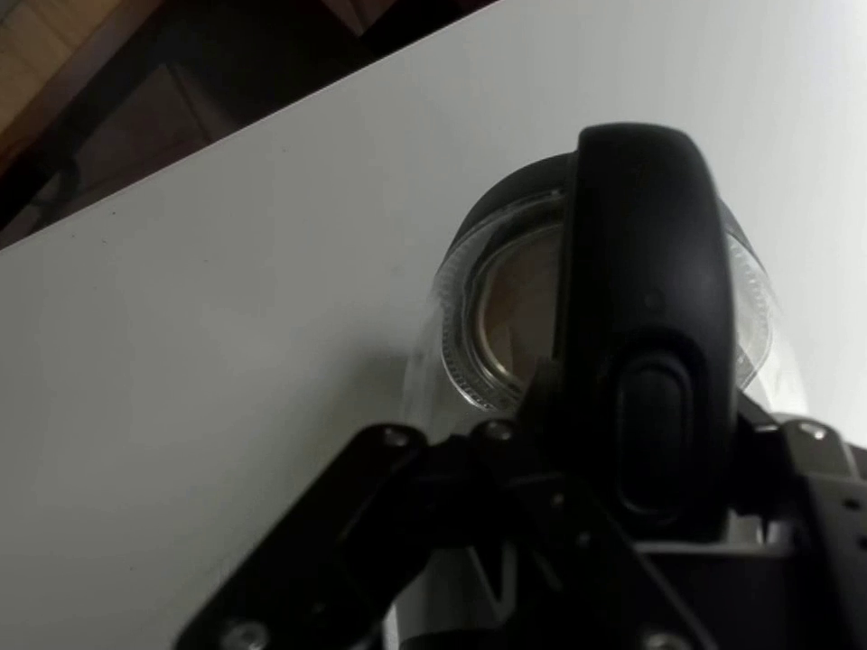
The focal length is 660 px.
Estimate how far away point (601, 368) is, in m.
0.134
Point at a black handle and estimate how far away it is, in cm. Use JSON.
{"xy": [646, 330], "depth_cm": 13.3}
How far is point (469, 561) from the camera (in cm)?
12.3
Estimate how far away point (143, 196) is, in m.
0.374
